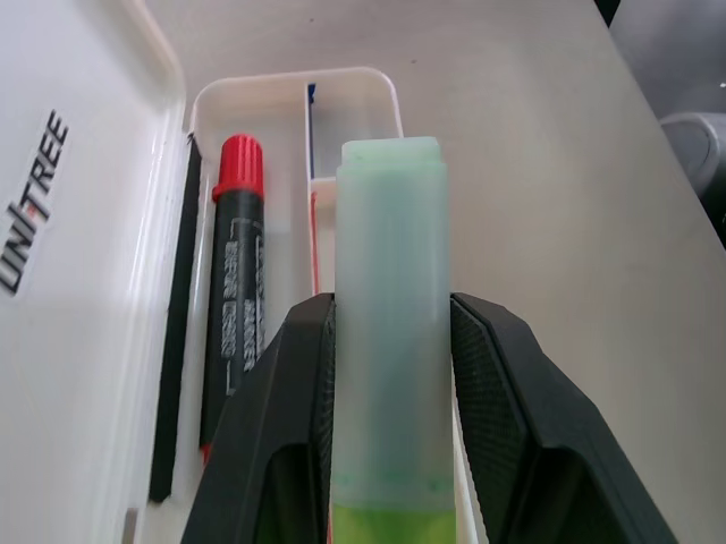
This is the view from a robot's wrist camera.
* **the point at [548, 237] to the point at [448, 332] depth separation (millimeters):** 72
* **the point at [363, 36] to the point at [60, 179] depth separation (millimeters):** 109
* **Euclidean distance the point at [524, 261] to the point at [448, 332] (millimeters):** 81
* **real distance the point at [60, 179] to the point at [548, 237] (millimeters):** 158
* **the point at [186, 337] distance from lens (millimeters):** 151
* **depth reading for the point at [524, 261] (millimeters):** 163
* **the point at [168, 167] depth estimate (millimeters):** 164
